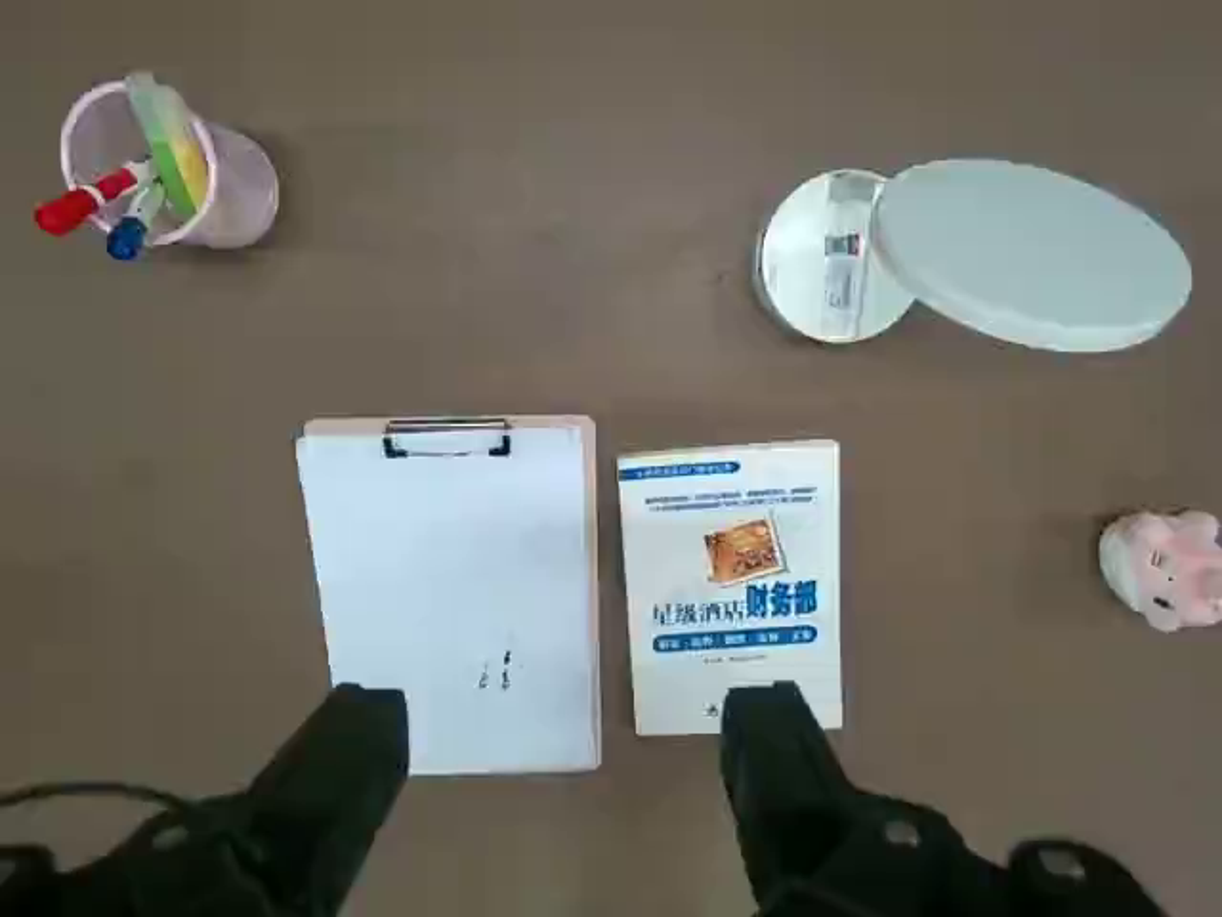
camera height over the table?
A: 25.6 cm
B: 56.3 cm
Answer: B
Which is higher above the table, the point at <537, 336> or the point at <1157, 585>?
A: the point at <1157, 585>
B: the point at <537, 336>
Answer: A
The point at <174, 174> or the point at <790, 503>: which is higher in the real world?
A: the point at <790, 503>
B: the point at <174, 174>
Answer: B
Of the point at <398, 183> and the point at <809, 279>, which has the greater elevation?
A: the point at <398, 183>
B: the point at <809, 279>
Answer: B
